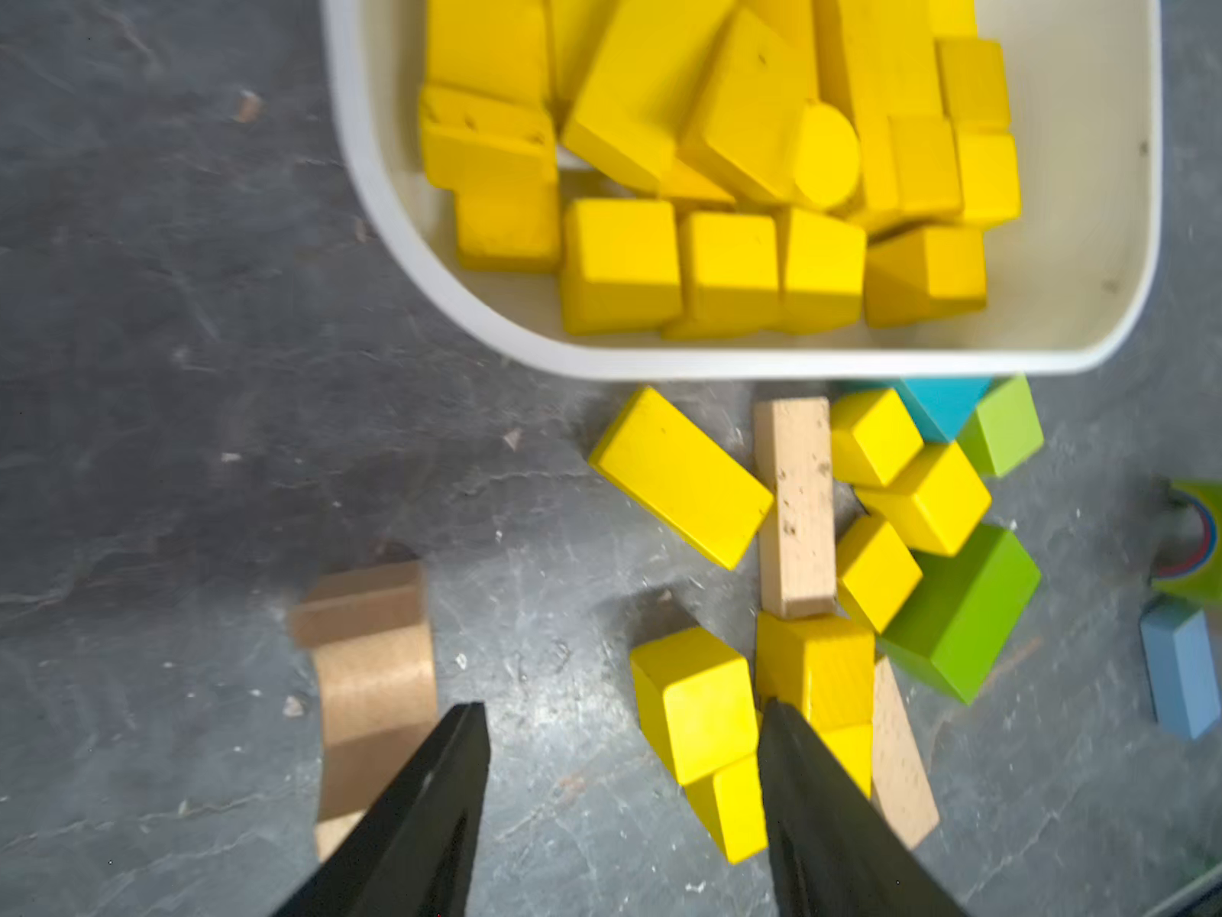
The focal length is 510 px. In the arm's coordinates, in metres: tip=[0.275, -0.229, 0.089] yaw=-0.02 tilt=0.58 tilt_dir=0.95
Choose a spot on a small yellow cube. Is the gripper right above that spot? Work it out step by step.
Small yellow cube: at (935, 501)
Where the gripper would land: (535, 611)
Error right in the image ≈ 0.141 m
Error up in the image ≈ 0.031 m
Image right, in the arm's axes = (cos(yaw), sin(yaw)) = (cos(-0.02), sin(-0.02)) = (1.000, -0.020)
Image up, in the arm's axes = (-sin(yaw), cos(yaw)) = (0.020, 1.000)
Move = error right × image right + error up × image up = 0.141 × (1.000, -0.020) + 0.031 × (0.020, 1.000) = (0.142, 0.028) m
New position = tip + move = (0.275, -0.229) + (0.142, 0.028) = (0.417, -0.201) m
Distance to move = √(0.142² + 0.028²) = 0.145 m
Lined up (within 0.02 m)? 0.145 ≥ 0.02, so no
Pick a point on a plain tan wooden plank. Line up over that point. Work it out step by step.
Plain tan wooden plank: at (792, 425)
Where the gripper would land: (535, 611)
Error right in the image ≈ 0.090 m
Error up in the image ≈ 0.057 m
Image right, in the arm's axes = (cos(yaw), sin(yaw)) = (cos(-0.02), sin(-0.02)) = (1.000, -0.020)
Image up, in the arm's axes = (-sin(yaw), cos(yaw)) = (0.020, 1.000)
Move = error right × image right + error up × image up = 0.090 × (1.000, -0.020) + 0.057 × (0.020, 1.000) = (0.091, 0.055) m
New position = tip + move = (0.275, -0.229) + (0.091, 0.055) = (0.366, -0.174) m
Distance to move = √(0.091² + 0.055²) = 0.106 m
Lined up before the move (within 0.02 m)? 0.106 ≥ 0.02, so no
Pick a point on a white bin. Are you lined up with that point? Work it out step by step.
White bin: at (1072, 262)
Where the gripper would land: (535, 611)
Error right in the image ≈ 0.186 m
Error up in the image ≈ 0.112 m
Image right, in the arm's axes = (cos(yaw), sin(yaw)) = (cos(-0.02), sin(-0.02)) = (1.000, -0.020)
Image up, in the arm's axes = (-sin(yaw), cos(yaw)) = (0.020, 1.000)
Move = error right × image right + error up × image up = 0.186 × (1.000, -0.020) + 0.112 × (0.020, 1.000) = (0.188, 0.108) m
New position = tip + move = (0.275, -0.229) + (0.188, 0.108) = (0.463, -0.121) m
Distance to move = √(0.188² + 0.108²) = 0.217 m
Lined up (within 0.02 m)? 0.217 ≥ 0.02, so no
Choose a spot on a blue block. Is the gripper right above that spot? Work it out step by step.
Blue block: at (1174, 625)
Where the gripper would land: (535, 611)
Error right in the image ≈ 0.335 m
Error up in the image ≈ -0.038 m
Image right, in the arm's axes = (cos(yaw), sin(yaw)) = (cos(-0.02), sin(-0.02)) = (1.000, -0.020)
Image up, in the arm's axes = (-sin(yaw), cos(yaw)) = (0.020, 1.000)
Move = error right × image right + error up × image up = 0.335 × (1.000, -0.020) + (-0.038) × (0.020, 1.000) = (0.334, -0.045) m
New position = tip + move = (0.275, -0.229) + (0.334, -0.045) = (0.609, -0.274) m
Distance to move = √(0.334² + (-0.045)²) = 0.337 m
Lined up (within 0.02 m)? 0.337 ≥ 0.02, so no
